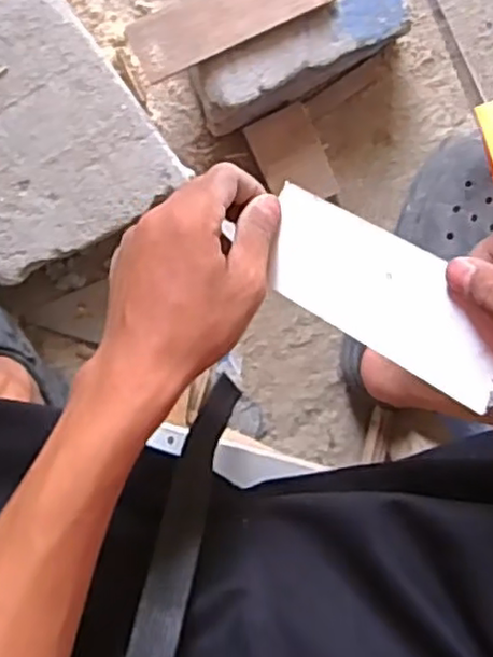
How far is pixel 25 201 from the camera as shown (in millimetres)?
643

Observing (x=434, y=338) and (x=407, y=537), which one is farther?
(x=407, y=537)

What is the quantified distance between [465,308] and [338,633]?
0.611 feet

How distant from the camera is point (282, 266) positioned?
421 millimetres

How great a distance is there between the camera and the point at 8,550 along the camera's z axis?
0.344 meters

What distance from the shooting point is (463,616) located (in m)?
0.425

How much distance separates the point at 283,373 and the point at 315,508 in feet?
1.021

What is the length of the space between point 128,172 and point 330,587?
374 millimetres

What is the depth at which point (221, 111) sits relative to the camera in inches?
25.11

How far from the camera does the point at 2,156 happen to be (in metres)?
0.635

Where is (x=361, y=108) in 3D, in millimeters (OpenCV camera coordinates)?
(117, -224, 719)

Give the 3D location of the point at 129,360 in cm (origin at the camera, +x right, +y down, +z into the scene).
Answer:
(-5.8, 1.3, 36.3)

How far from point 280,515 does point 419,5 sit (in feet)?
1.669

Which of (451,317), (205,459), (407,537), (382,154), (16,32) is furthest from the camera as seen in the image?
(382,154)

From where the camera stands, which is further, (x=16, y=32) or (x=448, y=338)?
(x=16, y=32)

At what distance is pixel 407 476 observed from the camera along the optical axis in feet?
1.526

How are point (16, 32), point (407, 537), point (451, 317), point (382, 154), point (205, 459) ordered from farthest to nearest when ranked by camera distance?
point (382, 154) > point (16, 32) > point (205, 459) > point (407, 537) > point (451, 317)

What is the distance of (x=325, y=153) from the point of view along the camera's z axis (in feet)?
2.362

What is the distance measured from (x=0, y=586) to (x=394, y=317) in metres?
0.226

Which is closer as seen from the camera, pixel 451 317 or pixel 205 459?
pixel 451 317

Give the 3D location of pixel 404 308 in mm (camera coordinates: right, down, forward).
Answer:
(81, -13, 393)

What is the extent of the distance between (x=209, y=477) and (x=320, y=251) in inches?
6.43

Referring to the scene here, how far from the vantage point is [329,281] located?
0.410 metres
